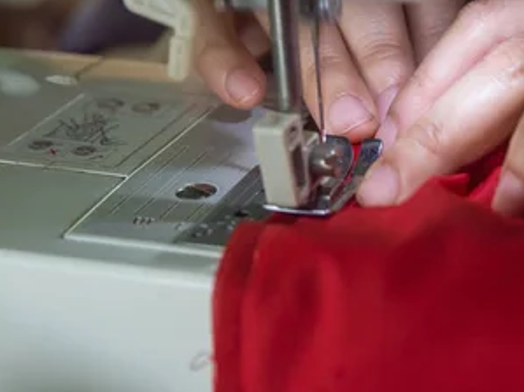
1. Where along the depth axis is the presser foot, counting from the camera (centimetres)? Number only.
38.7
